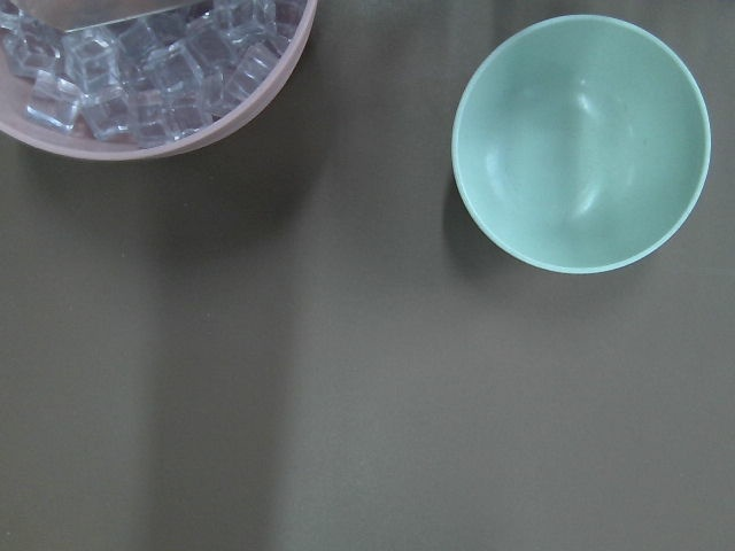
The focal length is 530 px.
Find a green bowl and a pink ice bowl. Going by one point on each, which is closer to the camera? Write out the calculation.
Green bowl: pixel (580, 138), depth ≈ 32.8 cm
Pink ice bowl: pixel (151, 69), depth ≈ 28.0 cm
Depths: 28.0 < 32.8
Closer: pink ice bowl
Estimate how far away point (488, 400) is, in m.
0.342
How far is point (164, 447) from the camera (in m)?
0.347
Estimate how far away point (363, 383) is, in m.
0.343
